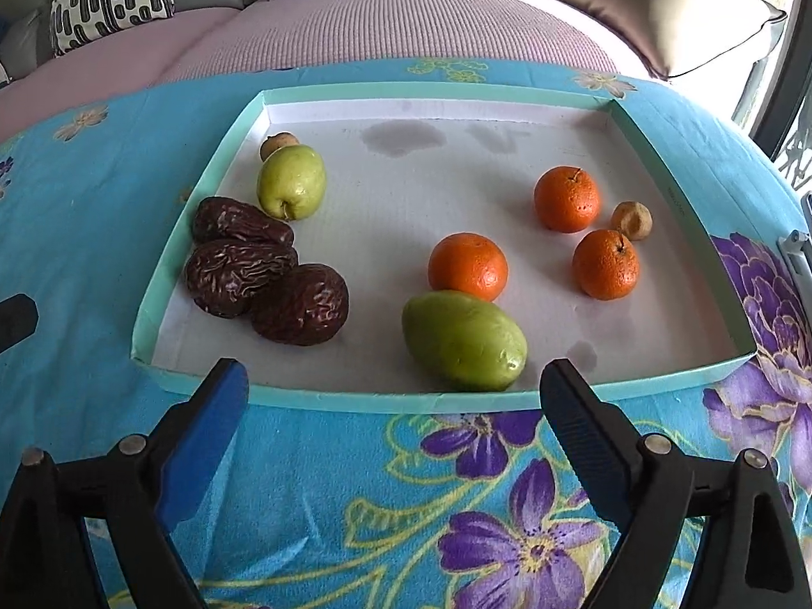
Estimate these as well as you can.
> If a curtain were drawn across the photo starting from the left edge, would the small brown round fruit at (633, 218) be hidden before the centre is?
no
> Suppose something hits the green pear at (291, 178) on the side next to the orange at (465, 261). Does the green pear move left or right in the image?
left
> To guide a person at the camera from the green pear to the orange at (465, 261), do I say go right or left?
right
